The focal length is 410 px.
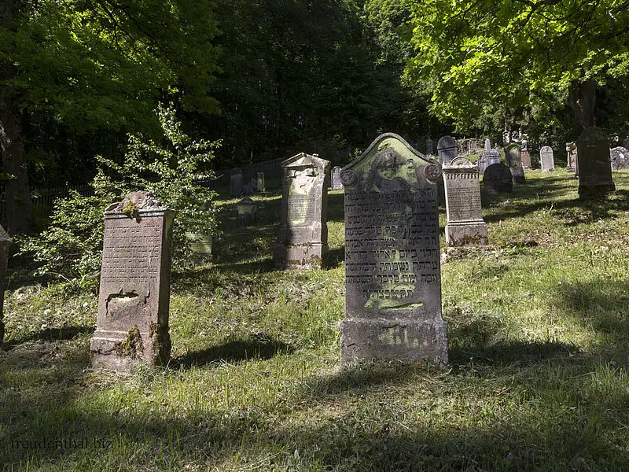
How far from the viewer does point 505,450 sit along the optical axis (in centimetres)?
248

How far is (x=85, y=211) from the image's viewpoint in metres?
7.07

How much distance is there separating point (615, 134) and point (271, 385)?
3417 cm

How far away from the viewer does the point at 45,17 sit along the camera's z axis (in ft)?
31.1

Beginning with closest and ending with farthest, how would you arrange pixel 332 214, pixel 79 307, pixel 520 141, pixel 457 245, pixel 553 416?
pixel 553 416 → pixel 79 307 → pixel 457 245 → pixel 332 214 → pixel 520 141

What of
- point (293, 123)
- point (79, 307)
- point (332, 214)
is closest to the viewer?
point (79, 307)

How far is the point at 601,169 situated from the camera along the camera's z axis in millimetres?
11132

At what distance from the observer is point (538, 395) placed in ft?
10.1

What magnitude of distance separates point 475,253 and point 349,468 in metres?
6.96

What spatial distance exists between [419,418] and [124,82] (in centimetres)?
1006

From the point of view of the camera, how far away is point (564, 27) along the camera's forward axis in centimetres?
896

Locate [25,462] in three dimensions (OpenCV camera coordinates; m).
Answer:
(-1.91, 1.50, 2.73)

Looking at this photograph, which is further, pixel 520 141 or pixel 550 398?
pixel 520 141

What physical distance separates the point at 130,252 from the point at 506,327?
14.7ft

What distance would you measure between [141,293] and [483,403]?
365cm

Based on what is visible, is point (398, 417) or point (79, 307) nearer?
point (398, 417)

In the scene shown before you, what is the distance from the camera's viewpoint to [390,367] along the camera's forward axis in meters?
4.01

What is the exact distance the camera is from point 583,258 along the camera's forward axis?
7079 millimetres

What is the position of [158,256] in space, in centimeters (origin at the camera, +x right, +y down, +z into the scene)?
(-177, 23, 468)

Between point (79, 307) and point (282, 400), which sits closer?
point (282, 400)

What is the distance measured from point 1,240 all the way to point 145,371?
10.1 ft

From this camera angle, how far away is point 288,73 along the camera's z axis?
3759 centimetres

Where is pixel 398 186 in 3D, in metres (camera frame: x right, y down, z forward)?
(0.89, -0.53, 4.42)
